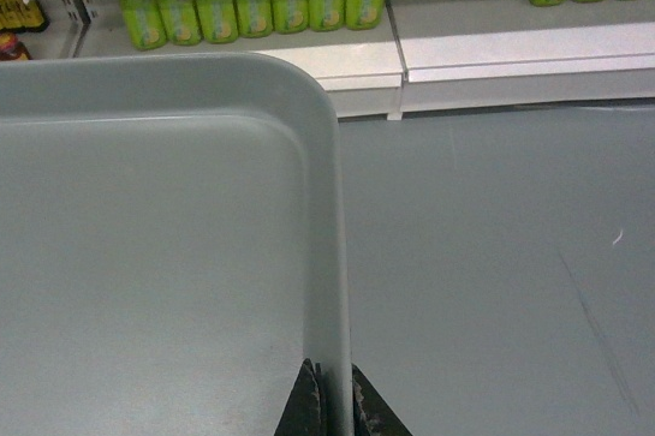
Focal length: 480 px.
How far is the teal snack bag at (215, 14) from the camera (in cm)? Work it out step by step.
True size ≈ 9.9 cm
Edge pixels: (198, 17), (235, 11)
Apparent size = √((235 - 198)² + (17 - 11)²) = 37 px
Depth = focal length × true size / apparent size = 480 × 9.9 / 37 = 128.4 cm
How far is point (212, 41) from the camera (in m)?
1.31
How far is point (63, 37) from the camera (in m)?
1.42
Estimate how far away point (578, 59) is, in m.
1.15
